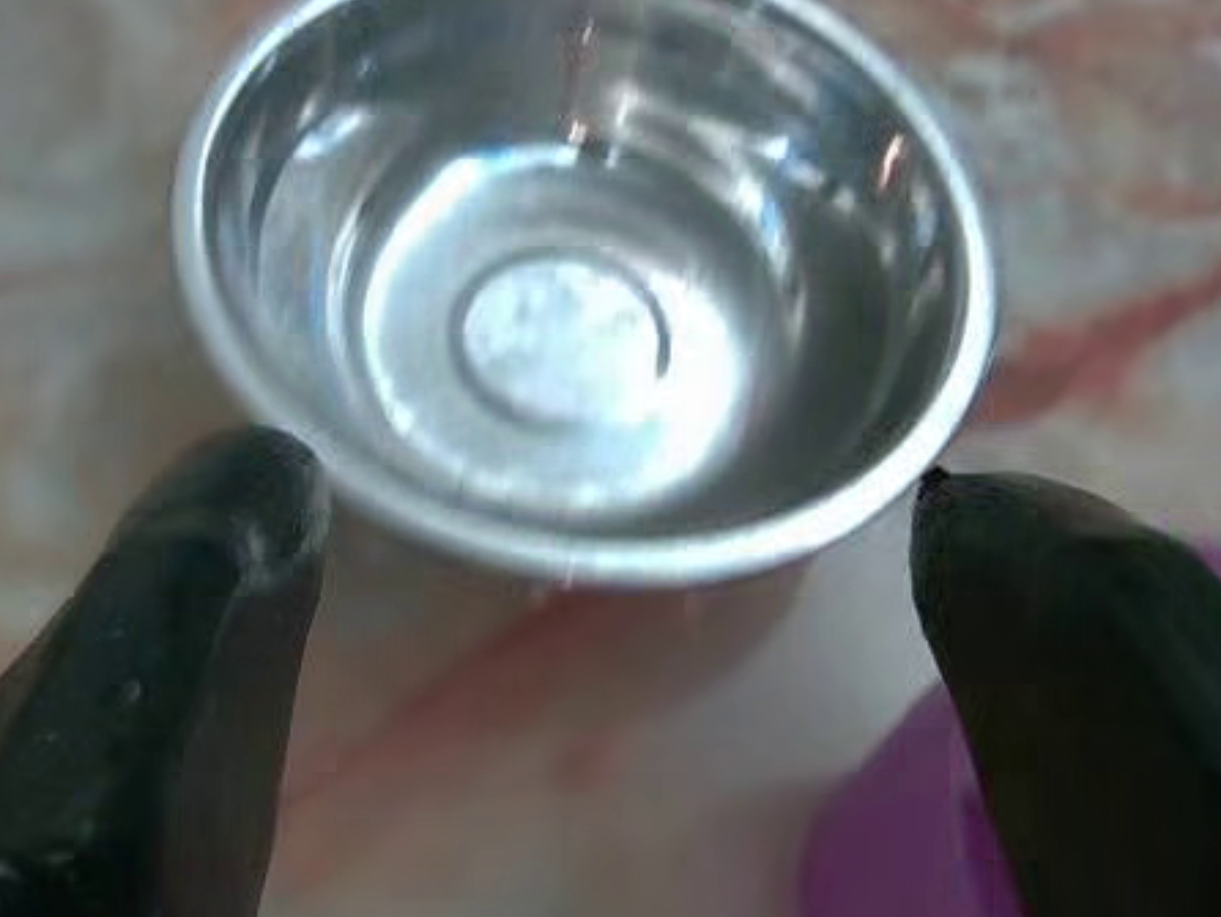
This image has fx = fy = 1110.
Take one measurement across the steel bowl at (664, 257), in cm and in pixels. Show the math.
Real size ≈ 14.8 cm
Edge pixels: (176, 257), (989, 257)
Size in pixels = 989 - 176 = 813 px
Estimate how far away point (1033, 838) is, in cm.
8.1
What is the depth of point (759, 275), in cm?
24.8
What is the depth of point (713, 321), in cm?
24.8
